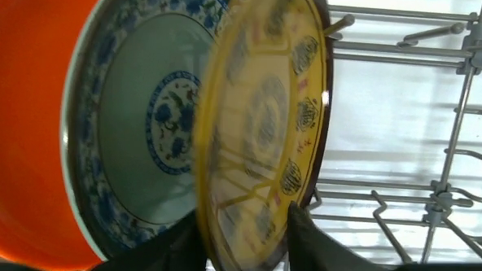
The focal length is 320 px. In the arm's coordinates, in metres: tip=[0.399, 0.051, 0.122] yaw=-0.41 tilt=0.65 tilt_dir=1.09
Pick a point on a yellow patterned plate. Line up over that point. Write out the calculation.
Yellow patterned plate: pixel (261, 125)
Spot straight below the gripper: (247, 203)
Gap right in the picture ~ 0.008 m
Gap up in the picture ~ 0.035 m
Picture right, in the arm's axes = (cos(yaw), sin(yaw)) = (cos(-0.41), sin(-0.41)) = (0.917, -0.399)
Picture up, in the arm's axes = (-sin(yaw), cos(yaw)) = (0.399, 0.917)
Move = gap right * picture right + gap up * picture up = 0.008 * (0.917, -0.399) + 0.035 * (0.399, 0.917) = (0.021, 0.029) m
Target = tip + move = (0.399, 0.051) + (0.021, 0.029) = (0.420, 0.080) m
Length of the move = sqrt(0.021**2 + 0.029**2) = 0.036 m
Lined up before moving (within 0.02 m)? 0.036 >= 0.02, so no
